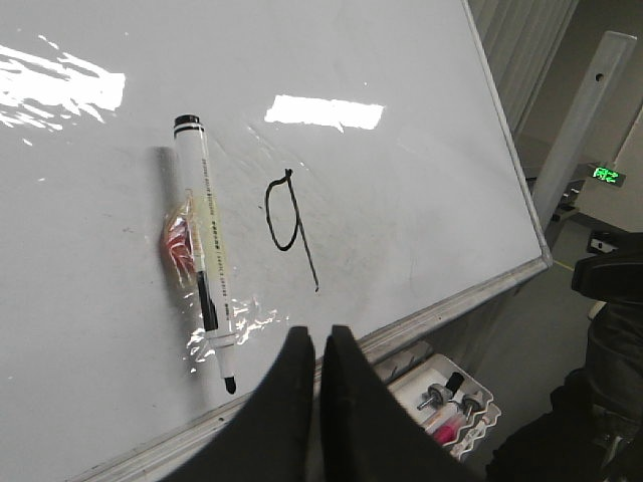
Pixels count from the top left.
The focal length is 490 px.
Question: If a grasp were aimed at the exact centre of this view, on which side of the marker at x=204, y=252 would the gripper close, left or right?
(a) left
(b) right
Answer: (b) right

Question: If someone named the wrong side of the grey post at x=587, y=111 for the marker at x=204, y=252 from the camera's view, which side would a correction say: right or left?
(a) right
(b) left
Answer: (b) left

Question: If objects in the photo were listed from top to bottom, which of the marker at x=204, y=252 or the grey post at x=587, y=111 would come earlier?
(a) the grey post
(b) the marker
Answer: (a) the grey post

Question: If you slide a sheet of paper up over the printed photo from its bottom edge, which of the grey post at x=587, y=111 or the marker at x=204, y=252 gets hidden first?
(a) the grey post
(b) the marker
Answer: (b) the marker

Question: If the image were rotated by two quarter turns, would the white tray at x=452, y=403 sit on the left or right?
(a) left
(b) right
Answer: (a) left

